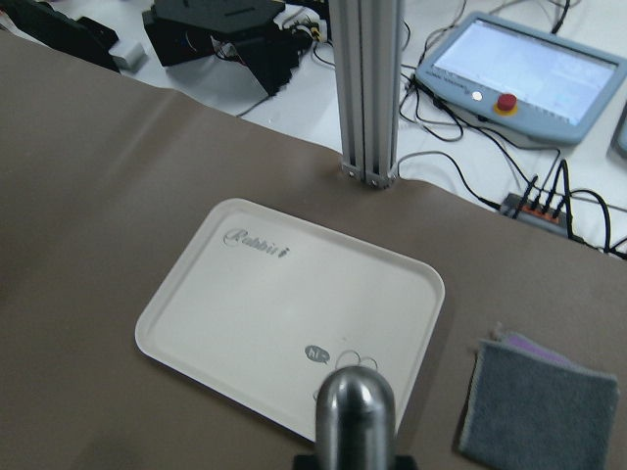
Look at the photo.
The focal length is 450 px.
Prompt: Can you measure the surface at (158, 255) to the metal muddler located at (358, 416) (centimetres)? Tell me briefly.
Response: Somewhere around 50 centimeters.

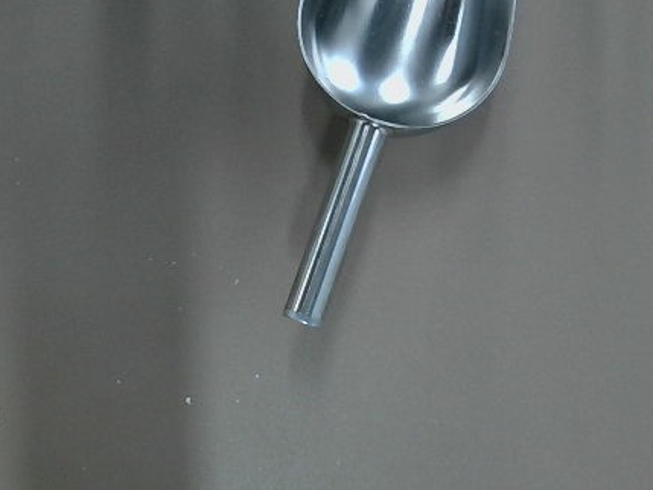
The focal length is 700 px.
Prompt: Can you measure the surface at (594, 11) to the metal scoop located at (413, 0) (centimetres)? Tell me briefly.
Response: Somewhere around 10 centimeters.

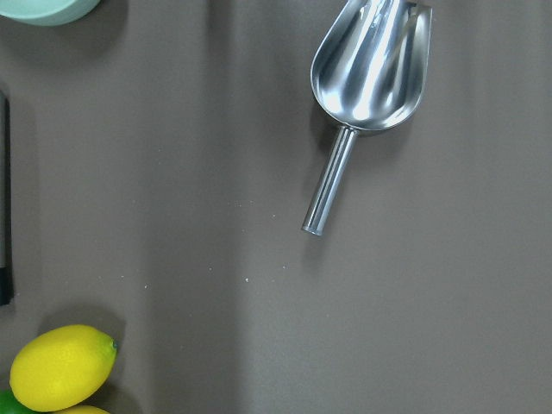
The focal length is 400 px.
Prompt: Can you measure the surface at (139, 389) to the metal scoop located at (371, 70) (centimetres)? Tell me briefly.
Response: Somewhere around 37 centimeters.

